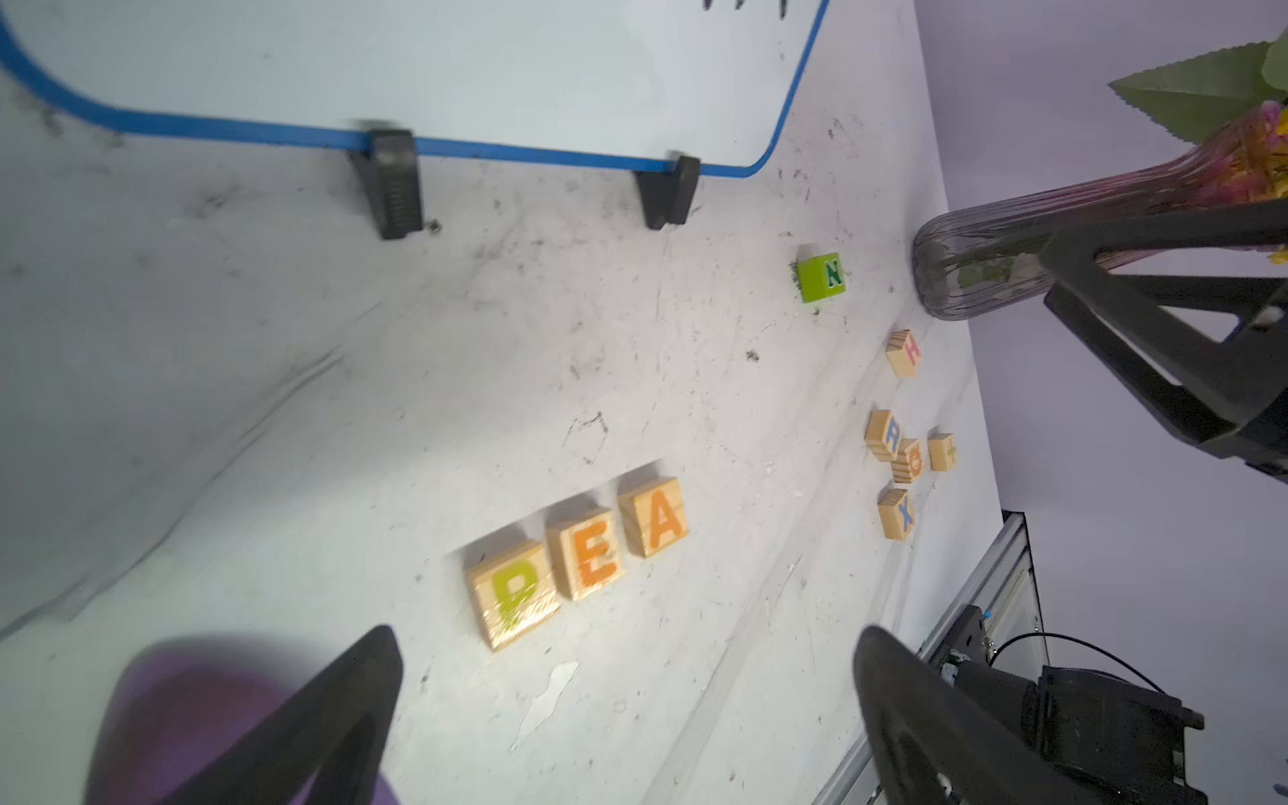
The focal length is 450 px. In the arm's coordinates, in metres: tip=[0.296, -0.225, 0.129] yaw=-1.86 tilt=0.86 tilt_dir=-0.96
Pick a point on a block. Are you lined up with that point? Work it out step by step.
Block: pixel (655, 520)
Spot straight below the gripper: (484, 575)
Error right in the image ≈ 0.083 m
Error up in the image ≈ 0.015 m
Image right, in the arm's axes = (cos(yaw), sin(yaw)) = (cos(-1.86), sin(-1.86)) = (-0.285, -0.958)
Image up, in the arm's axes = (-sin(yaw), cos(yaw)) = (0.958, -0.285)
Move = error right * image right + error up * image up = 0.083 * (-0.285, -0.958) + 0.015 * (0.958, -0.285) = (-0.009, -0.084) m
New position = tip + move = (0.296, -0.225) + (-0.009, -0.084) = (0.287, -0.309) m
Distance to move = sqrt((-0.009)^2 + (-0.084)^2) = 0.084 m
Lined up (within 0.02 m)? 0.084 >= 0.02, so no
